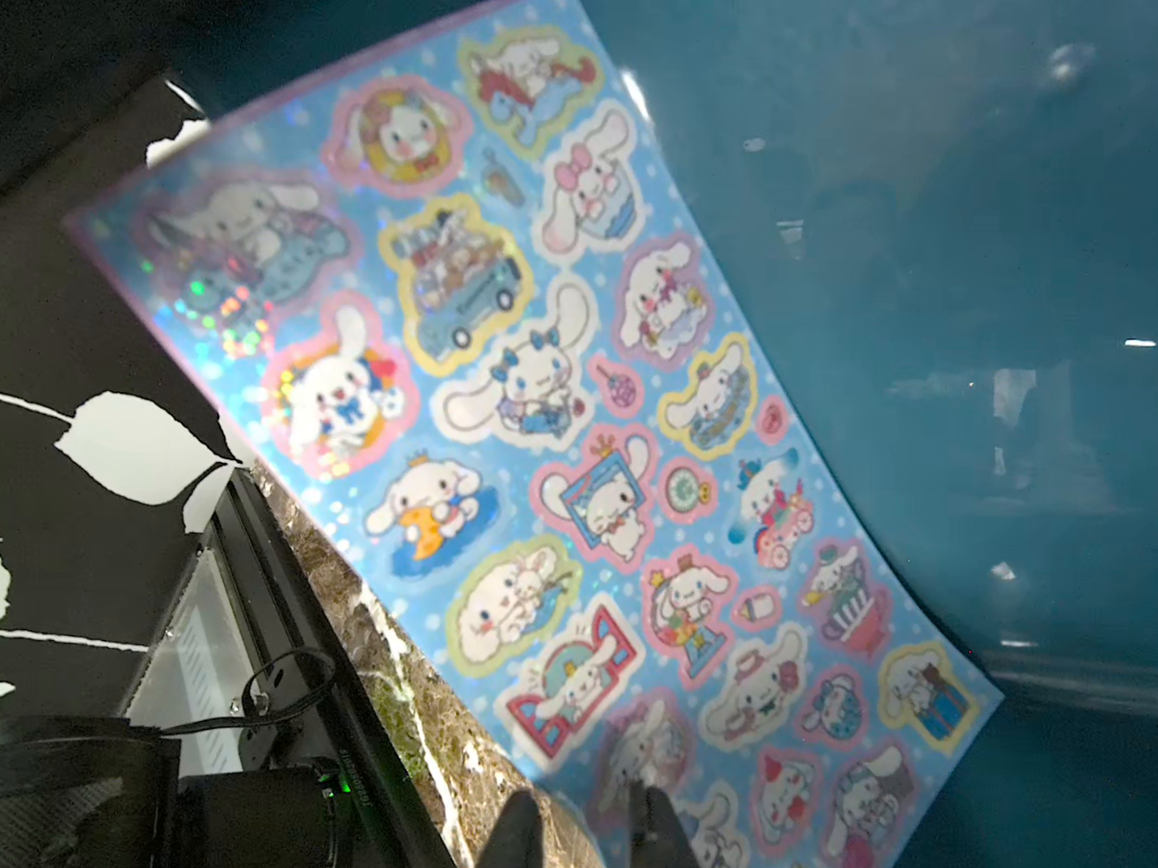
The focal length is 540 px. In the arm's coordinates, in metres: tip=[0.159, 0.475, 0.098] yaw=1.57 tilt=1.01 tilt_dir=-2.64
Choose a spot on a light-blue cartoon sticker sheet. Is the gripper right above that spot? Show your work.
Light-blue cartoon sticker sheet: pixel (567, 462)
Going straight down, the gripper lands at: (580, 807)
Gap right in the image ≈ 0.007 m (measured parallel to the ground, though from here the point appears left of the landing spot)
Gap up in the image ≈ 0.055 m
Image right, in the arm's axes = (cos(yaw), sin(yaw)) = (cos(1.57), sin(1.57)) = (0.001, 1.000)
Image up, in the arm's axes = (-sin(yaw), cos(yaw)) = (-1.000, 0.001)
Move = gap right * image right + gap up * image up = 0.007 * (0.001, 1.000) + 0.055 * (-1.000, 0.001) = (-0.055, 0.007) m
Target = tip + move = (0.159, 0.475) + (-0.055, 0.007) = (0.104, 0.482) m
Length of the move = sqrt((-0.055)^2 + 0.007^2) = 0.055 m
Lined up (within 0.02 m)? 0.055 >= 0.02, so no
